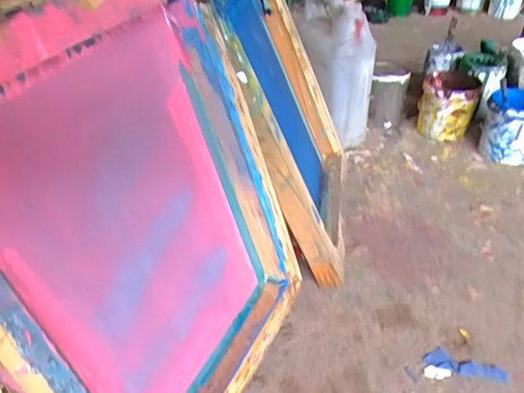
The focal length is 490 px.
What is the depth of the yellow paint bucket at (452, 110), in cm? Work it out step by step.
Edge pixels: (448, 70), (448, 141)
Actual span ≈ 16.9 cm
Span in pixels = 141 - 70 = 71 px
Distance from the camera = focal length × actual span / span in pixels = 490 × 16.9 / 71 = 116.6 cm
